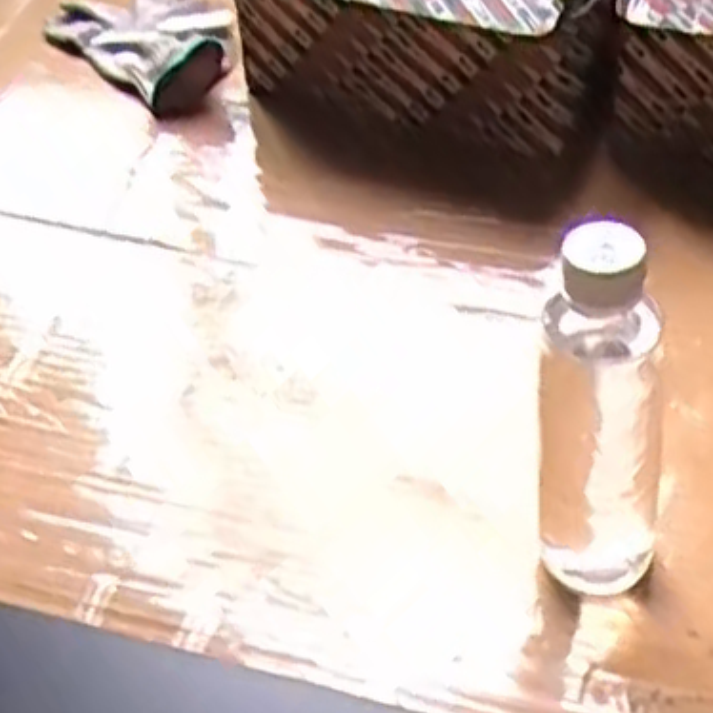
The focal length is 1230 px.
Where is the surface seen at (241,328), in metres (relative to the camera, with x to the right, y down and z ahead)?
(-0.066, -0.016, 0.710)

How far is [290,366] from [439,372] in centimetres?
8.6

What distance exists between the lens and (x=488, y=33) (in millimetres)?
746

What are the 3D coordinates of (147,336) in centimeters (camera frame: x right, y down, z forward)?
(-12.1, -1.2, 72.1)

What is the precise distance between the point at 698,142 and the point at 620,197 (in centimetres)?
5.8

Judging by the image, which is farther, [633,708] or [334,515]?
[334,515]

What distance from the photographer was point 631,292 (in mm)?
469

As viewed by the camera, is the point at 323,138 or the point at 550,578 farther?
the point at 323,138

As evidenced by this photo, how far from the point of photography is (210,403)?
0.70 metres

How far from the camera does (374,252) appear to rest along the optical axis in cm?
71.7

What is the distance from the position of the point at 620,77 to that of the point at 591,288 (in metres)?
0.34

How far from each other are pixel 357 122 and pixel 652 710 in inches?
17.14

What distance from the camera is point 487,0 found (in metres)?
0.73

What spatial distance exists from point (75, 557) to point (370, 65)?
0.36 meters

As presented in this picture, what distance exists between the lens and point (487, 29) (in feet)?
2.40

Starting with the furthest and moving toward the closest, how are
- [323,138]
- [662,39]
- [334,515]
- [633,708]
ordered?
[323,138] → [662,39] → [334,515] → [633,708]

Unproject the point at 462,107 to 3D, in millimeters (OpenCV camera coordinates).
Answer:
(67, -157, 779)

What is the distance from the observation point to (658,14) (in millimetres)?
721

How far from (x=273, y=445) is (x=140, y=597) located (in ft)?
0.45

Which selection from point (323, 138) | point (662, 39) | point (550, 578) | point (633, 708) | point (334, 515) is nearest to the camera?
point (633, 708)

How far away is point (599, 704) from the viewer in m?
0.53

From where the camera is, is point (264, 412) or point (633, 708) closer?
point (633, 708)

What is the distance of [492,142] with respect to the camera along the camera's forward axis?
2.574 ft
